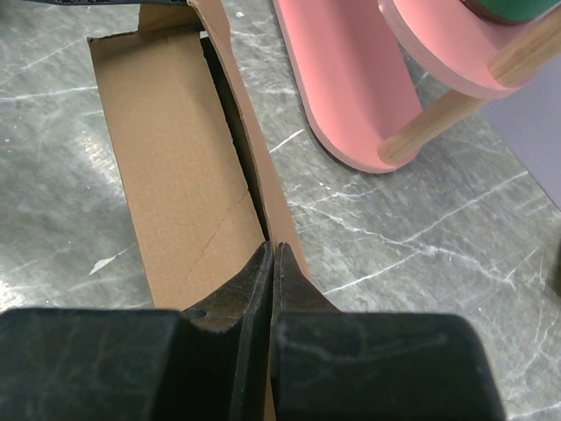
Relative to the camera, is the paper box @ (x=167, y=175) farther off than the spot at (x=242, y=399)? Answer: yep
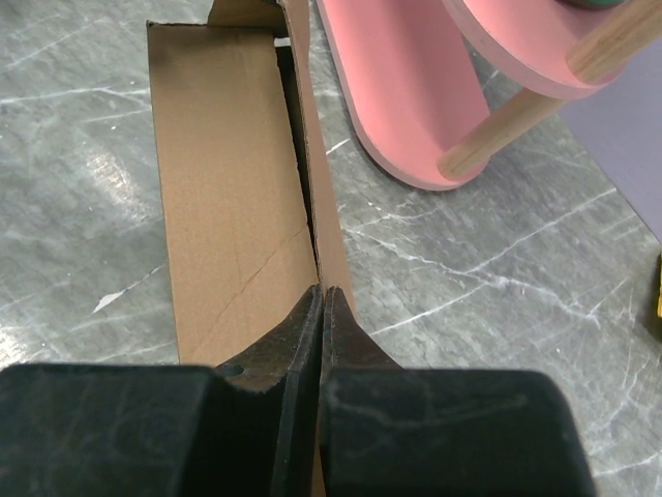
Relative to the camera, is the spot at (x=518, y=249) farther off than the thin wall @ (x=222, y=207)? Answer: yep
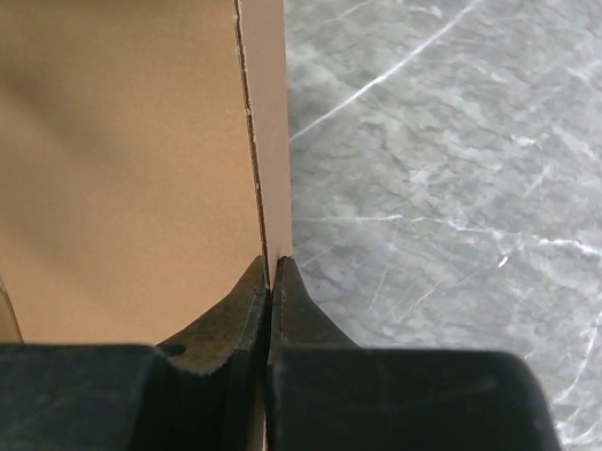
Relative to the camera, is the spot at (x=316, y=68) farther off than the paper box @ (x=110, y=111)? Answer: yep
